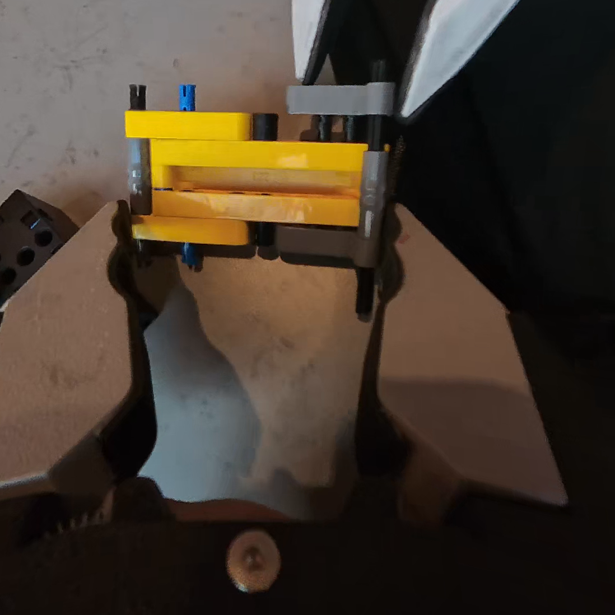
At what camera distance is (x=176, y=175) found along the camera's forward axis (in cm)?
13.3

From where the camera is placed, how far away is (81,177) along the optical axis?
0.154 metres

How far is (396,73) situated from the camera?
0.154 metres

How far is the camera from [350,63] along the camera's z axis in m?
0.153

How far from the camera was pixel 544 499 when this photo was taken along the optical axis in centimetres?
6.7

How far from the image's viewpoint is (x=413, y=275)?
0.334 feet

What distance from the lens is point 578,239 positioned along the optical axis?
238mm

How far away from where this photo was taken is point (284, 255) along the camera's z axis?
0.146 meters

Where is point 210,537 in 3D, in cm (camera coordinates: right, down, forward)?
(-1.2, 2.5, 5.5)

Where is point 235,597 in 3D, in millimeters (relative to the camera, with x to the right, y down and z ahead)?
(-8, 29, 51)

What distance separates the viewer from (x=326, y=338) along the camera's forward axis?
0.145 m
